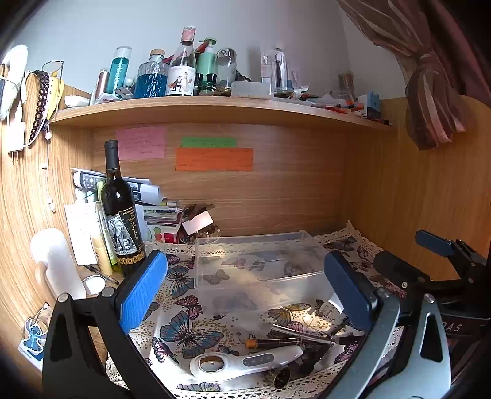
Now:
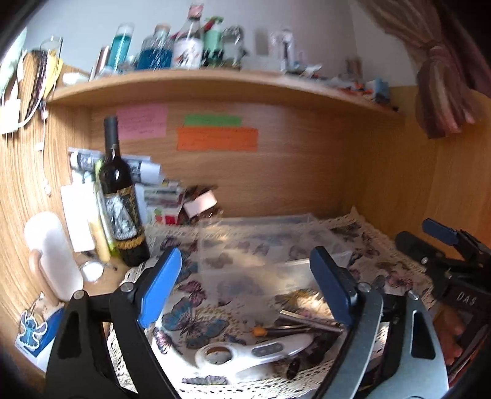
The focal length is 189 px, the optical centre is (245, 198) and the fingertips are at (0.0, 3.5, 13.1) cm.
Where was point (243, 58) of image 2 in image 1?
[234, 83]
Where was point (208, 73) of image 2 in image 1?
[201, 99]
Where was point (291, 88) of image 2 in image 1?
[281, 110]
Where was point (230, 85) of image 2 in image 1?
[223, 109]
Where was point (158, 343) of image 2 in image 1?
[155, 352]
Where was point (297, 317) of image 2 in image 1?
[289, 329]
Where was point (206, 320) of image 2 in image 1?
[202, 332]
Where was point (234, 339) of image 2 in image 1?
[228, 350]
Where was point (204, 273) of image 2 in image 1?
[201, 288]
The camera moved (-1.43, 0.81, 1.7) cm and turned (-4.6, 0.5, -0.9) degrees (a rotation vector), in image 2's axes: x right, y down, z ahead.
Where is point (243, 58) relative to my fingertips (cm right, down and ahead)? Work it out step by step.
In image 1: (234, 83)
Lens distortion: too large to triangulate
Estimated depth ≈ 20.7 cm
Right of the camera ≈ -0.3 cm
Down from the camera ≈ -19.2 cm
From the fingertips = (right, down, depth) − fingertips = (-0.3, -19.2, 20.7) − (0.0, 3.5, 13.1) = (-0.3, -22.7, 7.6) cm
Between the fingers? no
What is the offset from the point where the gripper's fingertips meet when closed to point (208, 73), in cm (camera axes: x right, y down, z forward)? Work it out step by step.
In image 1: (201, 99)
Lens distortion: too large to triangulate
Estimated depth ≈ 21.6 cm
Right of the camera ≈ -5.2 cm
Down from the camera ≈ -17.2 cm
From the fingertips = (right, down, depth) − fingertips = (-5.2, -17.2, 21.6) − (0.0, 3.5, 13.1) = (-5.2, -20.7, 8.5) cm
Between the fingers? no
